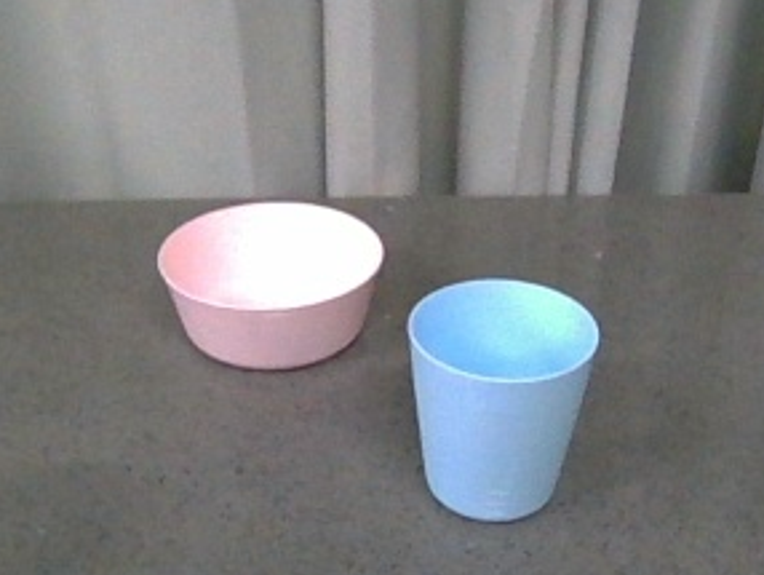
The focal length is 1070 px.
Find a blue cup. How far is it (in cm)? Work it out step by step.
Pixel: (506, 349)
Opposite edges: (503, 282), (503, 520)
Size in the image = 520 - 282 = 238 px
Actual size ≈ 10.3 cm
Depth = focal length × actual size / size in the image = 1070 × 10.3 / 238 = 46.3 cm
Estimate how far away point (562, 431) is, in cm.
43.2
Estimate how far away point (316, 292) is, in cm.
61.7
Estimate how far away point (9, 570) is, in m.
0.43
